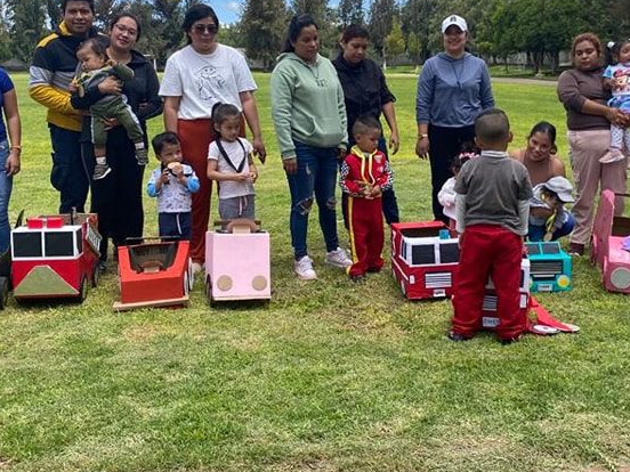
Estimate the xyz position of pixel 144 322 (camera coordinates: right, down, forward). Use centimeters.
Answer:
(-111, 56, 521)

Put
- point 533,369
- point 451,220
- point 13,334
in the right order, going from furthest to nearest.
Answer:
1. point 451,220
2. point 13,334
3. point 533,369

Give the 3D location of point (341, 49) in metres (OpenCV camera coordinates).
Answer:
(0.22, -1.54, 6.22)

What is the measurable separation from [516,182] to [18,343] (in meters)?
3.15

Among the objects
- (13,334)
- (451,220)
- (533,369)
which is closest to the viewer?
(533,369)

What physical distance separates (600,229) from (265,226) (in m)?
3.78

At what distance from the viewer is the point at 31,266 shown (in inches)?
217

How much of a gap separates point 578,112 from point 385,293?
2.27m

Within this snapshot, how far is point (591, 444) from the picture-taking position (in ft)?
10.9

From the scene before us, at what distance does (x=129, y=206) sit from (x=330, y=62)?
203 cm

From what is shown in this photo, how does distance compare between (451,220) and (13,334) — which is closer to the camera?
(13,334)

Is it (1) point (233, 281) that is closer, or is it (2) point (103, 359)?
(2) point (103, 359)

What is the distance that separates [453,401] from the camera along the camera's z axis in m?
3.78

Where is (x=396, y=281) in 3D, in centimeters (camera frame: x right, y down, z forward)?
(64, 35, 592)

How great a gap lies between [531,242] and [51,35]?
162 inches

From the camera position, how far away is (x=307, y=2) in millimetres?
65011

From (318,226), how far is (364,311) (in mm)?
3093

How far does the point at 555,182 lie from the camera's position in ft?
19.1

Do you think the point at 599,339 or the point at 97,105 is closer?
the point at 599,339

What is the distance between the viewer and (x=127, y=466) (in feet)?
11.0

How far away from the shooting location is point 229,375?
4.25 m

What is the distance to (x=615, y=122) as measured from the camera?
19.9 ft

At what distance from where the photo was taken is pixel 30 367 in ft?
14.7
